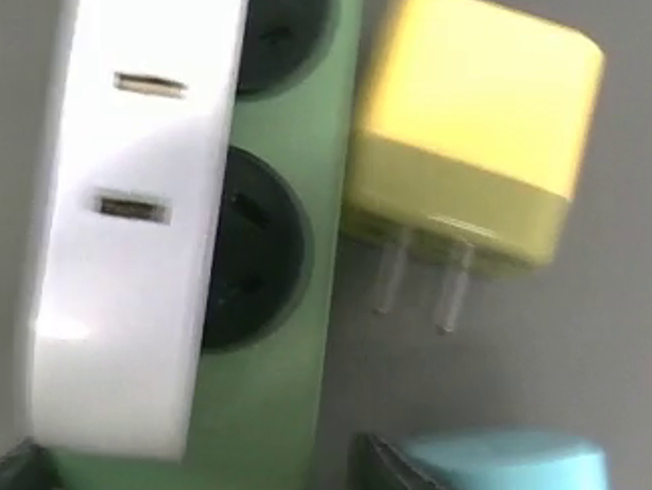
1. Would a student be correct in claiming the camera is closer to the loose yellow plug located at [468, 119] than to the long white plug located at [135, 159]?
No.
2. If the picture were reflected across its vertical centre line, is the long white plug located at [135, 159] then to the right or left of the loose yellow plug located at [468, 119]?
Right.
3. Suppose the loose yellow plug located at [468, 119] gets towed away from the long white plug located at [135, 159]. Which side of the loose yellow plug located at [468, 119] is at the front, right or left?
Right.
